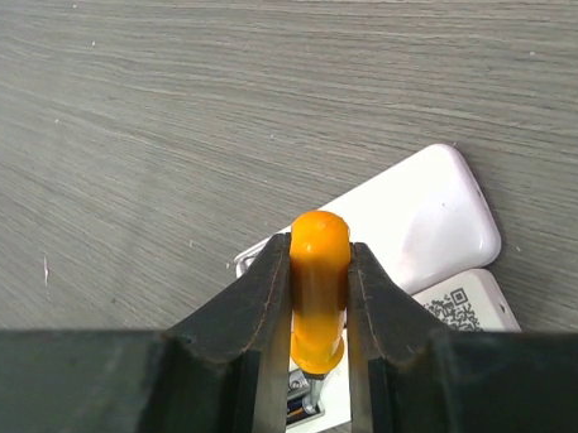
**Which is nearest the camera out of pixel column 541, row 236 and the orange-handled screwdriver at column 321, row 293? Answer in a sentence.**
Between pixel column 541, row 236 and the orange-handled screwdriver at column 321, row 293, the one more in the foreground is the orange-handled screwdriver at column 321, row 293.

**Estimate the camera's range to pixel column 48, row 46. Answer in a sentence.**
In camera coordinates, pixel column 48, row 46 has a depth of 44.9 centimeters.

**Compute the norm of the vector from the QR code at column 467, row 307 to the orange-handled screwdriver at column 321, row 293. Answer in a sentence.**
Between the QR code at column 467, row 307 and the orange-handled screwdriver at column 321, row 293, the distance is 8.0 centimeters.

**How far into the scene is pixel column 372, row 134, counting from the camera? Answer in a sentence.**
Looking through the camera, pixel column 372, row 134 is about 23.8 centimeters away.

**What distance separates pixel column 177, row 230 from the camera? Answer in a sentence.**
Relative to the camera, pixel column 177, row 230 sits at a depth of 31.8 centimeters.

